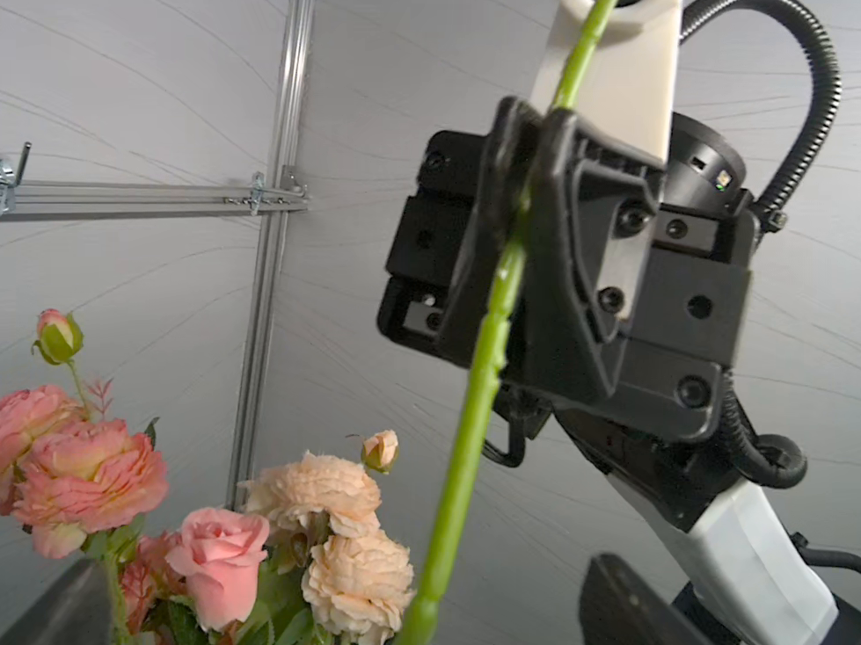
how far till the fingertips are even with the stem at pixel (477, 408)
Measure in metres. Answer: 0.040 metres
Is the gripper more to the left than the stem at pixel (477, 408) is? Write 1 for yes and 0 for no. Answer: 1
